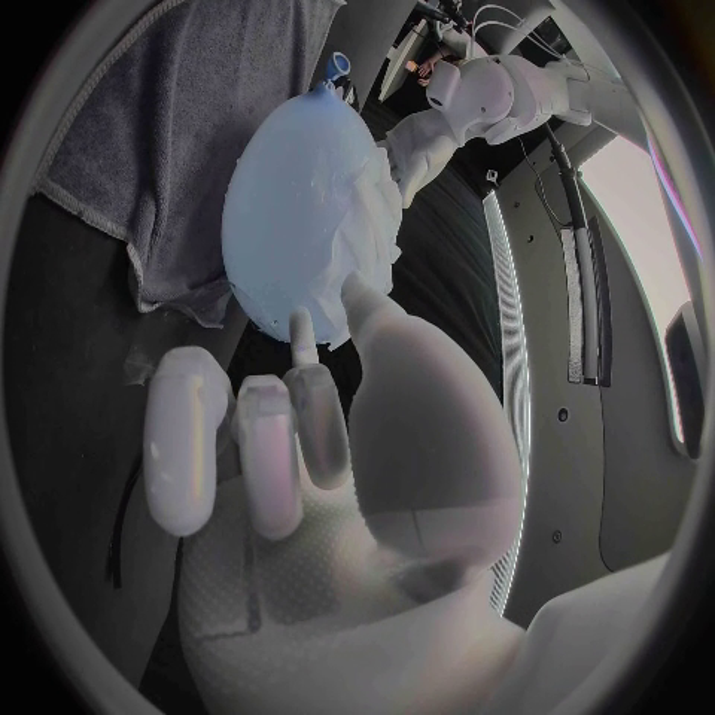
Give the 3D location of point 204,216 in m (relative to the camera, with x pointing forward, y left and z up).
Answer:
(0.127, 0.125, 0.095)

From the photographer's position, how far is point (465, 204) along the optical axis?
1748 millimetres

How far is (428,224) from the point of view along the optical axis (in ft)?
4.31

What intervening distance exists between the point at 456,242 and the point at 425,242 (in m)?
0.43

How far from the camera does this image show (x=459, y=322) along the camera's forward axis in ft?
3.94

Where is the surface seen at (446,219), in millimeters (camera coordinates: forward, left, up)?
(1456, -807, 939)

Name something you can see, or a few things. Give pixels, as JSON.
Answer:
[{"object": "mask", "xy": [364, 224]}]

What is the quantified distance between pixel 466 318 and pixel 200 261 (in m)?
1.46

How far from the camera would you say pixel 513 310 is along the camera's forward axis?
1.37 m

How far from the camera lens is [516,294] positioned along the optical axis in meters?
1.38

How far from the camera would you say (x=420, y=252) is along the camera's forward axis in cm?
118.9

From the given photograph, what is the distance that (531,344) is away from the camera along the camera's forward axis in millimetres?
1147

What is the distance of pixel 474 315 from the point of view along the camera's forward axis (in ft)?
4.26
